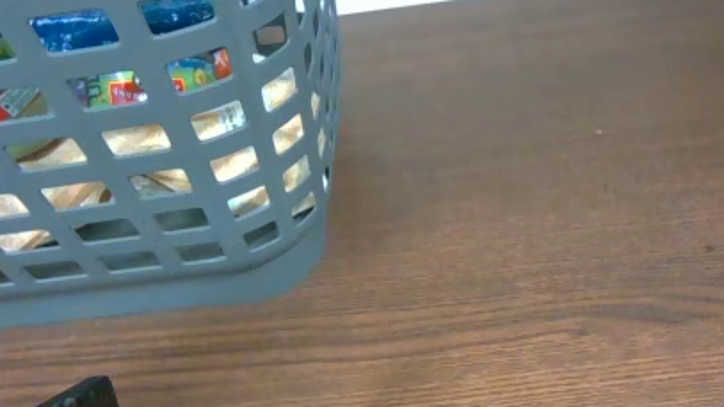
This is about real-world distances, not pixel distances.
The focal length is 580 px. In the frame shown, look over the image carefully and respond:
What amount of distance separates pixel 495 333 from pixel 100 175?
0.19 m

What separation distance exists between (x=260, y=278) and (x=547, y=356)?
0.15 metres

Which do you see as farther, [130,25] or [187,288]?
[187,288]

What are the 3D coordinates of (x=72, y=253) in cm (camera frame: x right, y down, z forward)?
(-13.6, 2.4, 29.0)

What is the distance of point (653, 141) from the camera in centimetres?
36.1

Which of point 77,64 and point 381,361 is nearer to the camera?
point 77,64

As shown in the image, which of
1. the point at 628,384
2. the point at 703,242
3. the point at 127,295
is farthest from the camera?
the point at 127,295

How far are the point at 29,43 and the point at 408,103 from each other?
0.937ft

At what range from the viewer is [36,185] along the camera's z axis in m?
0.26

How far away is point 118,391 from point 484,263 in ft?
0.63

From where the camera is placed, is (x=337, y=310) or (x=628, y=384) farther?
(x=337, y=310)

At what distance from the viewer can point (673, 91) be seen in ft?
1.31

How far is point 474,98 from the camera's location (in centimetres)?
43.4

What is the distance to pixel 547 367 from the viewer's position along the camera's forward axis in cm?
25.5

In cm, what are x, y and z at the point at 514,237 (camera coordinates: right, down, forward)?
(8.7, 1.9, 31.9)

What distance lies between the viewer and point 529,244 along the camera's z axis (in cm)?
31.3

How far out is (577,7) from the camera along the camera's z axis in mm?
525

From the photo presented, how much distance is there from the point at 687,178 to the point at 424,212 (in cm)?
16.1

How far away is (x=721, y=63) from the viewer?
0.42m

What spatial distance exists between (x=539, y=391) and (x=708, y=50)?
0.34 metres

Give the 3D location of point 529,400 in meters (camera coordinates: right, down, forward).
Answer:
(0.073, 0.086, 0.245)

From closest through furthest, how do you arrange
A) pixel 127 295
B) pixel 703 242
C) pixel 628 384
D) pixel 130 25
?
1. pixel 130 25
2. pixel 628 384
3. pixel 703 242
4. pixel 127 295

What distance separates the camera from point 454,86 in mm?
452
